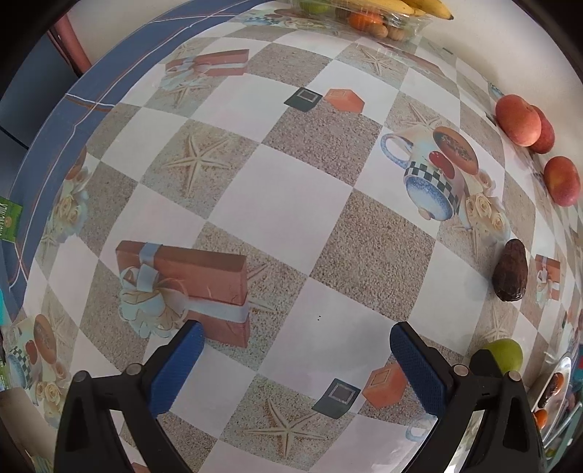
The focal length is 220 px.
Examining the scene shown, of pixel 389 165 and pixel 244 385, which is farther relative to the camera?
pixel 389 165

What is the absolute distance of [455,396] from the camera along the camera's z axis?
0.047 meters

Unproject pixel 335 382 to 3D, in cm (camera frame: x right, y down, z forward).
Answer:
(2.2, 7.0, 10.9)

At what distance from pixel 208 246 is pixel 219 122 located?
88mm

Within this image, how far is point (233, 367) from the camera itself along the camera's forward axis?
4.24 inches

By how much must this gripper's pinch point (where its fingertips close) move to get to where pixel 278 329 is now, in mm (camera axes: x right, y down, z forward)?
(-8, 4, -18)

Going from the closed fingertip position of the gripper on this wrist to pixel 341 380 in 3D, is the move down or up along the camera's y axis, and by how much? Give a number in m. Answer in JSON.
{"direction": "down", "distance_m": 0.035}

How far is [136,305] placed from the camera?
0.356ft

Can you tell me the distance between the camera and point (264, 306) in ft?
0.374

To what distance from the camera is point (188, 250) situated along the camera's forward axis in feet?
0.379

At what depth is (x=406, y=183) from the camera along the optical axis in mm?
129

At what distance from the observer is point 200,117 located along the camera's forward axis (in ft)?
0.423

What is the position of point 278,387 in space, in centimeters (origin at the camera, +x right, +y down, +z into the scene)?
(-0.9, 7.2, 10.7)

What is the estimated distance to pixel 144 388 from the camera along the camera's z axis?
0.174 ft

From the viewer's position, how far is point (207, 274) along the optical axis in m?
0.114

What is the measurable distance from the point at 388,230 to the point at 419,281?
3.6 centimetres

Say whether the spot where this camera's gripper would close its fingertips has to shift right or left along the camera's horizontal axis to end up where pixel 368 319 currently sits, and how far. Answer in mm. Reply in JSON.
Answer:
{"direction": "right", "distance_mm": 41}

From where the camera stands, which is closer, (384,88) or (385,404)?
(385,404)

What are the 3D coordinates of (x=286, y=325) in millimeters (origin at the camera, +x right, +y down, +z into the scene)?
(-4, 36, 113)

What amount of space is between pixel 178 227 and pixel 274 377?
0.329ft

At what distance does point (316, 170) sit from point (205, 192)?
6.8 cm

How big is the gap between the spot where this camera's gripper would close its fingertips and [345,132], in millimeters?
122

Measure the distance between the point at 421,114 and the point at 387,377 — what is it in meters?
0.199

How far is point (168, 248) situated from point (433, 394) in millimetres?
147

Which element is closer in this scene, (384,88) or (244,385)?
(244,385)
